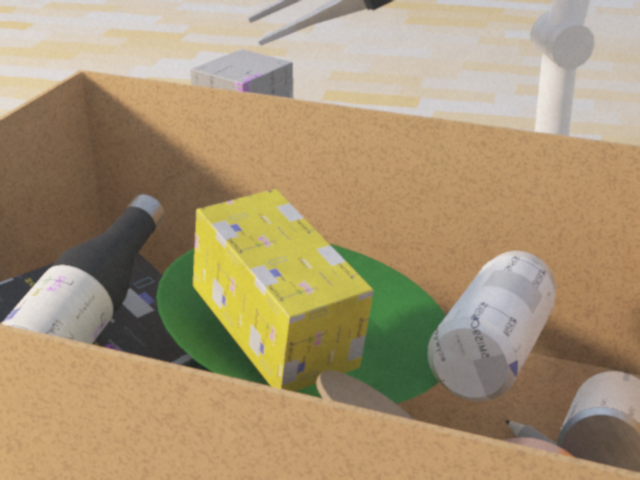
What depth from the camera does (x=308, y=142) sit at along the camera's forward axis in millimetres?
952

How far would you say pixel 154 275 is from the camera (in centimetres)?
92.8

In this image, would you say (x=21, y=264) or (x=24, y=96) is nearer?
(x=21, y=264)

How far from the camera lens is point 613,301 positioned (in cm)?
91.2

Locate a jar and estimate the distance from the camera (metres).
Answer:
(493, 327), 0.721 metres

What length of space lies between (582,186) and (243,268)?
0.325m

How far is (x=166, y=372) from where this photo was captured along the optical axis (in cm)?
59.0

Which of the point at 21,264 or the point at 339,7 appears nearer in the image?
the point at 21,264

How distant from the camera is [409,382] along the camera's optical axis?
762mm

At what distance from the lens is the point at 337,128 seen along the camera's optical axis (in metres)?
0.934

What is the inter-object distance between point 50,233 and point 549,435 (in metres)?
0.498

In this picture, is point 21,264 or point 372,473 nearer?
point 372,473

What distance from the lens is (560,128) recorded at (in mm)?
1223

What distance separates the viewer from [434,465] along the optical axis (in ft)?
1.800

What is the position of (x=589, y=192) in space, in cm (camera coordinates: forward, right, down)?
(87.4, 22.4, -4.0)

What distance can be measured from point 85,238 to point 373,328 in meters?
0.369

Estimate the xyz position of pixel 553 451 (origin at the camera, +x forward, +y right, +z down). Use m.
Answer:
(0.682, 0.152, 0.137)

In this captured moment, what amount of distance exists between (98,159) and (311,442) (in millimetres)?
559
